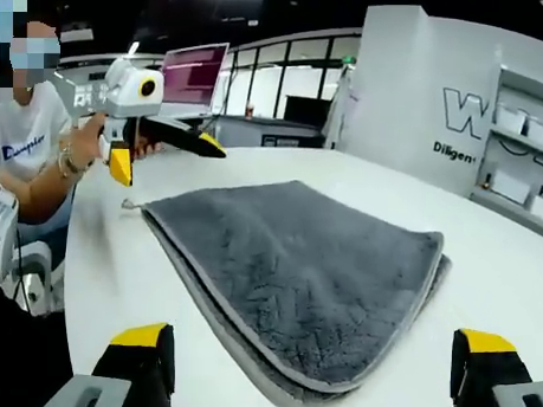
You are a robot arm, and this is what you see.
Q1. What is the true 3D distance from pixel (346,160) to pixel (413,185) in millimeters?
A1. Approx. 326 millimetres

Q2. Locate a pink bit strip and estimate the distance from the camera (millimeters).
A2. I can't tell, because I don't see any pink bit strip.

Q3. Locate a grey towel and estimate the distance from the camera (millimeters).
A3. (293,265), 260 millimetres

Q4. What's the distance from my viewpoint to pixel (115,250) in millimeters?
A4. Approx. 256 millimetres

